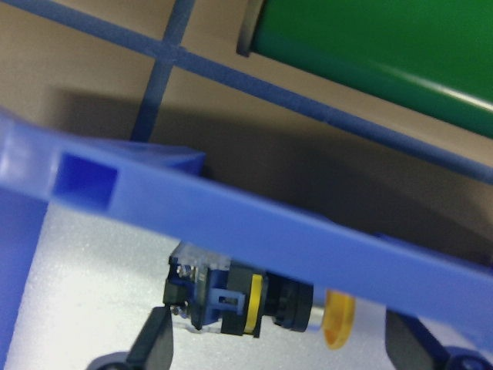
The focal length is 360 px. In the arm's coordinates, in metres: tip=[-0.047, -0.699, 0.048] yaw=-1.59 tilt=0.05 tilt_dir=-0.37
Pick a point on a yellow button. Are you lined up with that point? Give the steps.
Yellow button: pixel (246, 297)
Where the gripper would land: (276, 314)
Gap right in the image: about -0.013 m
Gap up in the image: about 0.014 m
Image right, in the arm's axes = (cos(yaw), sin(yaw)) = (cos(-1.59), sin(-1.59)) = (-0.019, -1.000)
Image up, in the arm's axes = (-sin(yaw), cos(yaw)) = (1.000, -0.019)
Move = gap right * image right + gap up * image up = -0.013 * (-0.019, -1.000) + 0.014 * (1.000, -0.019) = (0.014, 0.013) m
Goal = tip + move = (-0.047, -0.699) + (0.014, 0.013) = (-0.033, -0.686) m
Distance to move = sqrt(0.014^2 + 0.013^2) = 0.019 m
Lined up (within 0.02 m)? 0.019 < 0.02, so yes
